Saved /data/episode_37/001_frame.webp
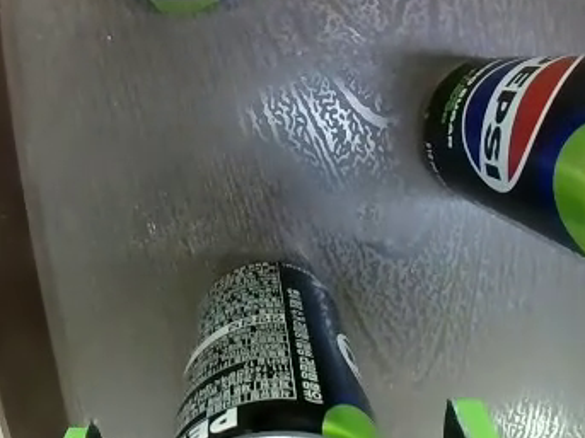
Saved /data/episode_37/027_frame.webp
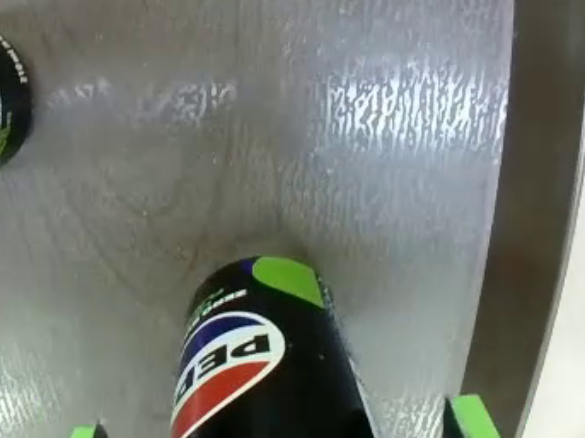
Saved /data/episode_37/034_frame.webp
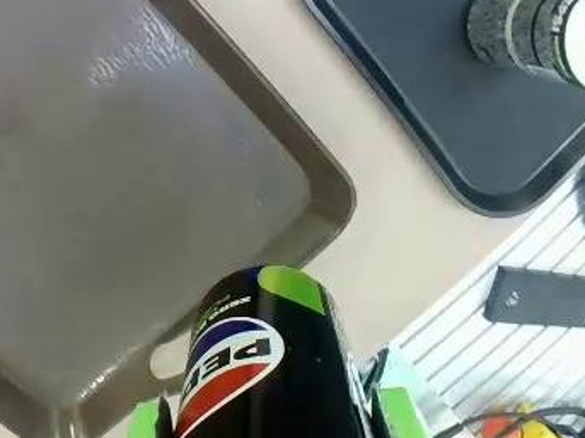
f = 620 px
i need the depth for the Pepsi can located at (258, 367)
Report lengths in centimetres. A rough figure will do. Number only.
13

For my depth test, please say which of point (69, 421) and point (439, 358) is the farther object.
point (439, 358)

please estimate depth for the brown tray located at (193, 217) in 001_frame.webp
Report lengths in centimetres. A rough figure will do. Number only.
22

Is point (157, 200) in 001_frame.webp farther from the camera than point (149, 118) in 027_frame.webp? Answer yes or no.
yes

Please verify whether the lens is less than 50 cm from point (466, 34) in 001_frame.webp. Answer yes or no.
yes

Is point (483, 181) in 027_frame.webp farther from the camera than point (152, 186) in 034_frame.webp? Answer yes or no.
no

